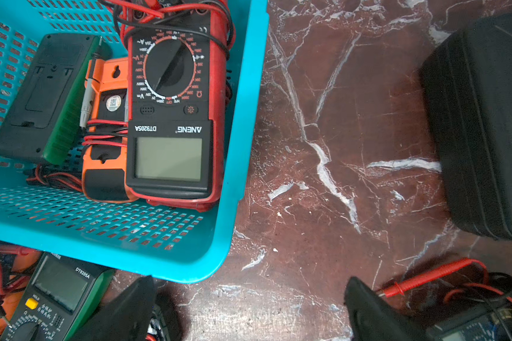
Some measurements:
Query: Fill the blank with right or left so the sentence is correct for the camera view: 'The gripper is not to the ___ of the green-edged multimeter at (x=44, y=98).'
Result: left
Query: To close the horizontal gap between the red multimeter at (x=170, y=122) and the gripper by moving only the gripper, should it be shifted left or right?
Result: left
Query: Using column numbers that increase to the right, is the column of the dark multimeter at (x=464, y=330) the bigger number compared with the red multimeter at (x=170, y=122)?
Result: yes
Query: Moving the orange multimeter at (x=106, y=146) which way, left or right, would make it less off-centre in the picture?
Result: right
